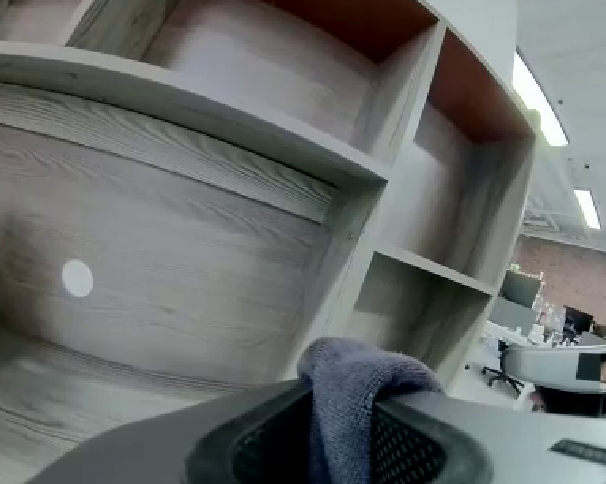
### the surface at (478, 171) vs the cloth near (347, 434), which is further away
surface at (478, 171)

### what is distance between the cloth near (347, 434) and the surface at (489, 348)
(Unit: millimeters)
3863

### Give the depth of the surface at (377, 223) relative to the camera. (Unit: millimeters)
208

